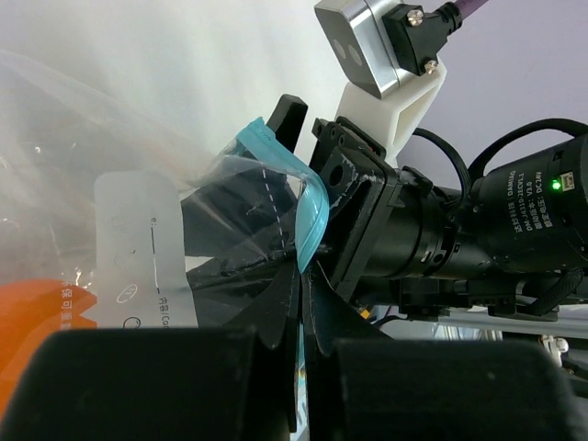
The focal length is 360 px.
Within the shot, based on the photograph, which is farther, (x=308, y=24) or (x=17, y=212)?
(x=308, y=24)

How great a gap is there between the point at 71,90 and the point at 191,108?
8.9cm

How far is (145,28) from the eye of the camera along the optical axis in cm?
25.9

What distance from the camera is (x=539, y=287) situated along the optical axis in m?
0.217

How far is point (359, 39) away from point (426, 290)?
0.960ft

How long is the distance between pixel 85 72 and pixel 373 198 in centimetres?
20.2

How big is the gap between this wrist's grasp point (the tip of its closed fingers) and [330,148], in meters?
0.060

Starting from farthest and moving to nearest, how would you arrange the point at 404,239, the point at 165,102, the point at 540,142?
the point at 540,142, the point at 165,102, the point at 404,239

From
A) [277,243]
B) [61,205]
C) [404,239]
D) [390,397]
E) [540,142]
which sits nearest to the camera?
[390,397]

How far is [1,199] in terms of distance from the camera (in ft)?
0.616

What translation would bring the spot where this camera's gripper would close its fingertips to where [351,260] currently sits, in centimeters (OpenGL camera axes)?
(2.1, 0.3, -0.2)

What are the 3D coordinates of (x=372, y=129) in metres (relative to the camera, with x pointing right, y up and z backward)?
(0.033, 0.042, -0.162)

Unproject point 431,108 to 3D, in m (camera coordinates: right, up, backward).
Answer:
(0.232, 0.196, -0.624)

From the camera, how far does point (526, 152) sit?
57.5cm

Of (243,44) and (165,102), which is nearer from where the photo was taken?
(165,102)

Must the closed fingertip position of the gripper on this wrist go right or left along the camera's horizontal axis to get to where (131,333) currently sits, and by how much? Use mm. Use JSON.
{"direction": "left", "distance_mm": 17}

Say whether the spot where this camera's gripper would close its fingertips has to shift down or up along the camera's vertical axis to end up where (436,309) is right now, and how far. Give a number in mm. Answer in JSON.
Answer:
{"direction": "down", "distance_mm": 71}

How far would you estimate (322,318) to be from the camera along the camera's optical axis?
0.084 meters

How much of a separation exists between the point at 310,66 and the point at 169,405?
455 mm

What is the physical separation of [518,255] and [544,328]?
0.538m

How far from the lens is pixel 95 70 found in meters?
0.227

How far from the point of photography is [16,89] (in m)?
0.193

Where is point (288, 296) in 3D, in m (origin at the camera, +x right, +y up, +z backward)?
(-0.003, -0.021, -0.100)

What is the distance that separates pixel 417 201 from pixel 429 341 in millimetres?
162

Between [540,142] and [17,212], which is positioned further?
[540,142]

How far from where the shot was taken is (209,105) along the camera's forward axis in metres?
0.303

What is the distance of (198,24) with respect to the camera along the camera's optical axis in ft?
0.981
